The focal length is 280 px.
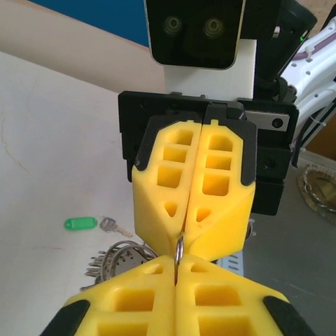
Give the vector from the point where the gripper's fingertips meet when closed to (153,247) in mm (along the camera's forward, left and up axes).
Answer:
(16, 9, 3)

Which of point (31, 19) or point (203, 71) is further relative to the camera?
point (31, 19)

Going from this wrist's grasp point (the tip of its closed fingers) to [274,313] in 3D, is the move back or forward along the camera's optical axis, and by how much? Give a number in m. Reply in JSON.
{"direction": "back", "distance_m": 0.035}

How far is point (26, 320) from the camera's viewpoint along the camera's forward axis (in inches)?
12.70

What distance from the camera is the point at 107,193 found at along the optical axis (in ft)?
1.569

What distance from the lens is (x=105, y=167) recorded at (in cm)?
51.6

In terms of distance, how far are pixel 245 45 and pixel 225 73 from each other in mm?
18

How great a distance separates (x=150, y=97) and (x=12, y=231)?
0.339 meters

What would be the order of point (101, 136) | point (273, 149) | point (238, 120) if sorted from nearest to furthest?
point (238, 120) < point (273, 149) < point (101, 136)

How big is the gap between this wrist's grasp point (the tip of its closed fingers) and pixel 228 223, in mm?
25

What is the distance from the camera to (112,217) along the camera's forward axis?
450 mm

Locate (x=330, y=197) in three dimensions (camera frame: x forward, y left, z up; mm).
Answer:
(665, -400, -71)

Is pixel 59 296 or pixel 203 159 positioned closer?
pixel 203 159

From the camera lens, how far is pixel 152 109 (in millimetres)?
152

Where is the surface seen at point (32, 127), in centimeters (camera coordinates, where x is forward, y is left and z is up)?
(52.8, 25.9, 7.8)

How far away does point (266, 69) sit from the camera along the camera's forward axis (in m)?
0.204

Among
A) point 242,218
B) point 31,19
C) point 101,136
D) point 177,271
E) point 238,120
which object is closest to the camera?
point 177,271

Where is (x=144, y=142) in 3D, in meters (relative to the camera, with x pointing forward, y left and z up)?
(0.126, 0.011, 0.011)

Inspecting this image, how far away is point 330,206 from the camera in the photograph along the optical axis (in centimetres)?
63.6

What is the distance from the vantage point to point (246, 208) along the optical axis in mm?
106

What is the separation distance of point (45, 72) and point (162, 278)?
2.298 ft

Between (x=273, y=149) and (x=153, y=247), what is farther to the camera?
(x=273, y=149)

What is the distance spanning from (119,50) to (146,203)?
62.4 centimetres

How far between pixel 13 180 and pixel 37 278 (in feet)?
0.546

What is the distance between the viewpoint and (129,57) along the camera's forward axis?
658mm

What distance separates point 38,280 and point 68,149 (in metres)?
0.243

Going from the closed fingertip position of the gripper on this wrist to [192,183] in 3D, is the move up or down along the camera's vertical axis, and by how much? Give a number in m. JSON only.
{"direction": "up", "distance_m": 0.028}
